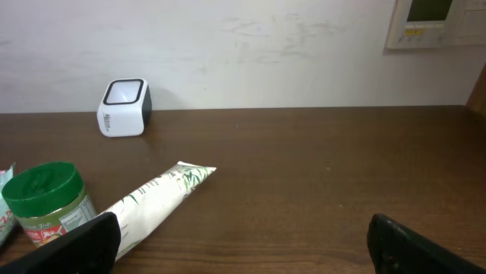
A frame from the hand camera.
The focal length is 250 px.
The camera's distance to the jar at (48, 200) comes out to 243mm.
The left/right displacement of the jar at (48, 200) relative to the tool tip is 193mm left.
